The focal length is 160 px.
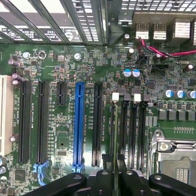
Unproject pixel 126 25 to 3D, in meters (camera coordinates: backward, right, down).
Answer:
(-0.162, 0.029, -0.072)

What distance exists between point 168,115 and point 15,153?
0.584 feet

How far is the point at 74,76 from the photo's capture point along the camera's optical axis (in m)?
0.185

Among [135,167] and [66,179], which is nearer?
[66,179]

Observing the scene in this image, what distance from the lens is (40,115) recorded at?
18.4cm

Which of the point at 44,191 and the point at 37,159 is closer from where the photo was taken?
the point at 44,191

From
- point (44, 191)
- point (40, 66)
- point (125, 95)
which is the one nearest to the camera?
point (44, 191)

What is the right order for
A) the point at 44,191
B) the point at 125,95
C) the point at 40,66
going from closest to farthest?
the point at 44,191 < the point at 125,95 < the point at 40,66

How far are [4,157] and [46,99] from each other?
0.083 metres

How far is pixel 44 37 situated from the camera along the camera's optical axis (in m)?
0.170

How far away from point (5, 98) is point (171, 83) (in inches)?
7.13

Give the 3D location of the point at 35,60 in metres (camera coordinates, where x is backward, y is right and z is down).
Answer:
(-0.188, -0.071, -0.042)

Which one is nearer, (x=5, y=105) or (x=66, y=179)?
(x=66, y=179)

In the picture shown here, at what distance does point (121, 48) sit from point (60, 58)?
0.070 meters

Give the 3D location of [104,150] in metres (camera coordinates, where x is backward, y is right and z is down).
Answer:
(-0.182, 0.008, 0.058)

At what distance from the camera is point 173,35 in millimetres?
153

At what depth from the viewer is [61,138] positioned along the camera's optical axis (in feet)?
0.609

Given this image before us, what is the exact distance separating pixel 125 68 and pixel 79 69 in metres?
0.052

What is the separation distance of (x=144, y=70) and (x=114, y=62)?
3.4cm

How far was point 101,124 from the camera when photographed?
0.180 meters

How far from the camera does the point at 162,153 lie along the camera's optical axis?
0.171m

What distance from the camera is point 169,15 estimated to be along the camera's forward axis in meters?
0.145

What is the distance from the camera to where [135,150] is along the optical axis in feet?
0.585
